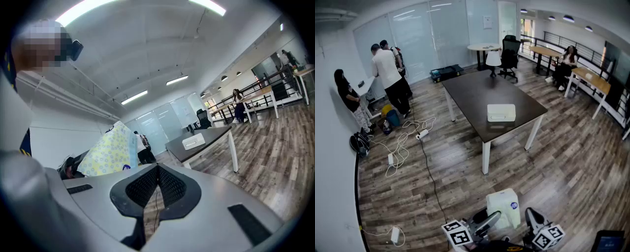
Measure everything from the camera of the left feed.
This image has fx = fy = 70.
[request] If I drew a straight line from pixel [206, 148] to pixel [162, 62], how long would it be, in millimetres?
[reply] I get 3627 millimetres.
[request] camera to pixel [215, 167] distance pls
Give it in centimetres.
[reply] The camera is 107.7 centimetres from pixel [215, 167].
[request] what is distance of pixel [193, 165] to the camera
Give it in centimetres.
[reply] I'd say 152.8 centimetres.
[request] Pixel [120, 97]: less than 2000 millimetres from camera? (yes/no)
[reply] No
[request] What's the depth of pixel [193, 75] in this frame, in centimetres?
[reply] Close to 387.9 centimetres.
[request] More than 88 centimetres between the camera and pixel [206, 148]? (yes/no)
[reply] No
